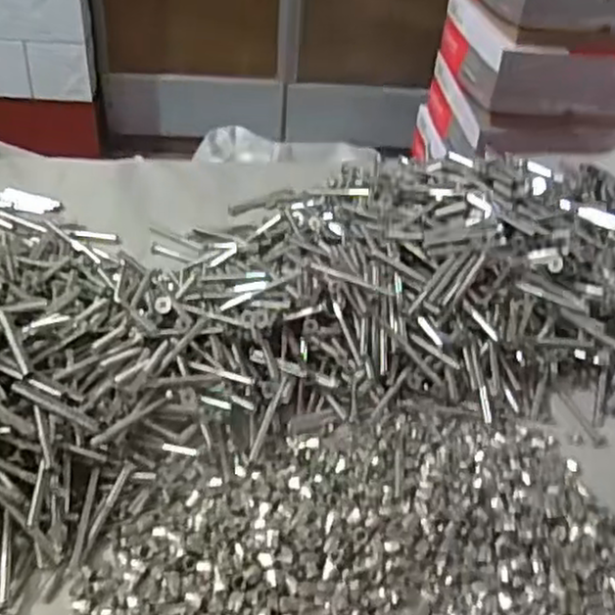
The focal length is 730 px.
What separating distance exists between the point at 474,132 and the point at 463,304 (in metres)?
0.775

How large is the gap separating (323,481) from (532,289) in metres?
0.262

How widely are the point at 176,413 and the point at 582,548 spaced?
0.305 meters

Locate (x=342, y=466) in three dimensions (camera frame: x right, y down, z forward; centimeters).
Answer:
(2.6, 11.9, 54.7)

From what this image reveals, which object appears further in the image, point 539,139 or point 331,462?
point 539,139

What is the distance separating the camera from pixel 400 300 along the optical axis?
2.012 ft

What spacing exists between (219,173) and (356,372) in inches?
15.54

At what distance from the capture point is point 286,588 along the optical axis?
0.464 metres

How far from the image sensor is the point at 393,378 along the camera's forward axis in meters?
0.602

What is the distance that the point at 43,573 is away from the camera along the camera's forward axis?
47.7 cm

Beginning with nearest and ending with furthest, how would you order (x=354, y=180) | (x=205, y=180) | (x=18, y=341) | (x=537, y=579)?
(x=537, y=579), (x=18, y=341), (x=354, y=180), (x=205, y=180)

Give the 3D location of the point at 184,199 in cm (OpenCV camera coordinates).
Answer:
(-14.2, -12.5, 83.8)

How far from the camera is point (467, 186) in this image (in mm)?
717

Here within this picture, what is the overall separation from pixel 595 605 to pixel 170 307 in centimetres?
37.8

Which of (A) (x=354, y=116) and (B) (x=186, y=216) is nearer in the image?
(B) (x=186, y=216)

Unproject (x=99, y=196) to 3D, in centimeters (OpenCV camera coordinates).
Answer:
(-23.8, -12.7, 83.0)

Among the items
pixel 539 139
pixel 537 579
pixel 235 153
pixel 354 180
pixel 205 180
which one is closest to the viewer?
pixel 537 579

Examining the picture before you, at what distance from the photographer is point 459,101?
1.382 m

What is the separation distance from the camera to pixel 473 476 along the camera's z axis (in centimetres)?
53.1

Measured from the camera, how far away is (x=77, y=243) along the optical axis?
75.2 centimetres

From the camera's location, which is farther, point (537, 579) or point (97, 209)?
point (97, 209)

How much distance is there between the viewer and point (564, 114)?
1.277 m

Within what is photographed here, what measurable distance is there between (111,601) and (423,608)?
0.198 meters
